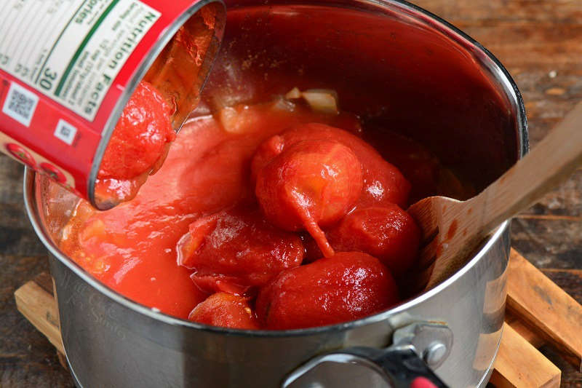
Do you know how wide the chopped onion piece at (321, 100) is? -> 1.0 cm
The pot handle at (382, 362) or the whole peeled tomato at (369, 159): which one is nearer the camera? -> the pot handle
